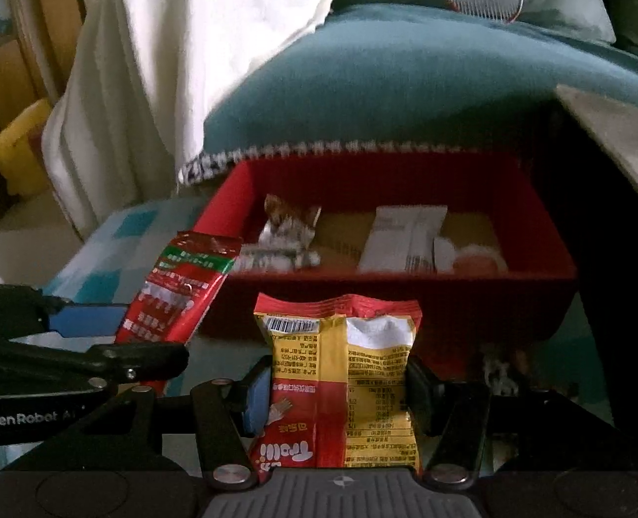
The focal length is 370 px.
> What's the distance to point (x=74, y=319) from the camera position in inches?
6.5 inches
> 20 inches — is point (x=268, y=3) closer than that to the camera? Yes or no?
yes
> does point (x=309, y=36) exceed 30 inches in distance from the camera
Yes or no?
no
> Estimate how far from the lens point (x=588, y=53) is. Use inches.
16.4 inches
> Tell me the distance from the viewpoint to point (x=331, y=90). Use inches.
13.1 inches
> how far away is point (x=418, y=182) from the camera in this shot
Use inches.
14.1 inches
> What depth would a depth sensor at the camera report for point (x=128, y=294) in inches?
13.3 inches
